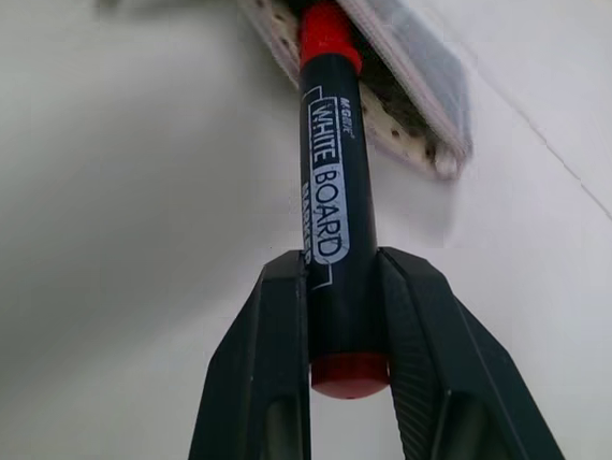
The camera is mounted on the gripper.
[INFO] pixel column 228, row 133 depth estimate: 6.8in.
[INFO] closer: pixel column 463, row 242 or pixel column 287, row 343: Pixel column 287, row 343.
[INFO] pixel column 281, row 350 depth value: 2.5in.
[INFO] real distance pixel column 228, row 133 to pixel column 287, row 343: 4.9in.
[INFO] measured depth of pixel column 70, row 113: 6.1in.
[INFO] pixel column 215, row 423 depth: 2.2in.
